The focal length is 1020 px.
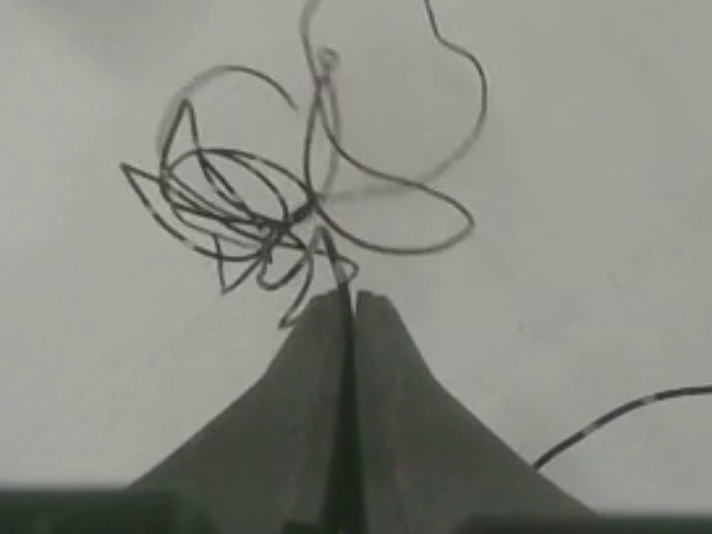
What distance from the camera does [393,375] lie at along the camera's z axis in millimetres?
112

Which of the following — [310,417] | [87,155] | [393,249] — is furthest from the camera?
[87,155]

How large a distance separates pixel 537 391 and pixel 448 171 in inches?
3.99

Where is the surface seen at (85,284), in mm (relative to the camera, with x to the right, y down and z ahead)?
(-122, 7, 463)

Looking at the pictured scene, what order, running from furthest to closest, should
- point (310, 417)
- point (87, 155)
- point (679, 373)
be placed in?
point (87, 155) > point (679, 373) > point (310, 417)

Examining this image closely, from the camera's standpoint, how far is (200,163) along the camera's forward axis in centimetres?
46.4

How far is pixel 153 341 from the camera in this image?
0.452 metres

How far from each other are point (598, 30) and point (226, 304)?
0.668 feet

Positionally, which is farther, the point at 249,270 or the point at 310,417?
the point at 249,270

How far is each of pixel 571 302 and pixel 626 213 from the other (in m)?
0.044

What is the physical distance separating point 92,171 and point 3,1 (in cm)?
10.4

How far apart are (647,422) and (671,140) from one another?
119 mm

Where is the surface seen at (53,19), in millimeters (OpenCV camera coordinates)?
(-147, -121, 491)

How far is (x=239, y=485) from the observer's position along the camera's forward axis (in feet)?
0.271

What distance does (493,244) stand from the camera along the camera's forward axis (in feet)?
1.430

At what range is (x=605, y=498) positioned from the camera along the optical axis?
41.0 centimetres

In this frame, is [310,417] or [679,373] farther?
[679,373]

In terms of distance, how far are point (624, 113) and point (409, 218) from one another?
10.3cm

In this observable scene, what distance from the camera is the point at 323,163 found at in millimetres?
455

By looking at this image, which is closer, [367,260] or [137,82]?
[367,260]

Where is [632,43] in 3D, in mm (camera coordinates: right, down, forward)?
(121, -98, 442)

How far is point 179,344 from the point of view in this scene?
0.450 metres

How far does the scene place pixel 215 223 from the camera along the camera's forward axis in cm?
45.8
